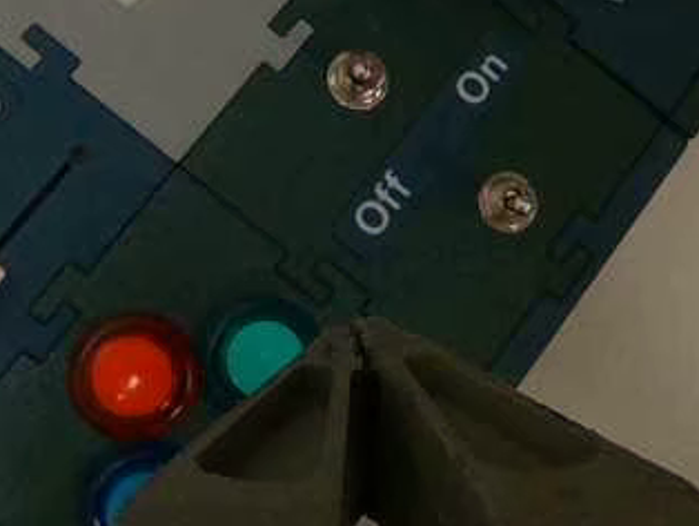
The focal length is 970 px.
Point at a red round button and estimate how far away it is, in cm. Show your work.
Location: (134, 368)
Endpoints: (70, 376), (199, 376)
Size in the image = 199 - 70 = 129 px
Actual size ≈ 3.2 cm
Depth = focal length × actual size / size in the image = 970 × 3.2 / 129 = 24.1 cm
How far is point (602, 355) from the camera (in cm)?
31.1
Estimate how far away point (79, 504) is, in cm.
24.3
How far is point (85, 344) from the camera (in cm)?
24.6
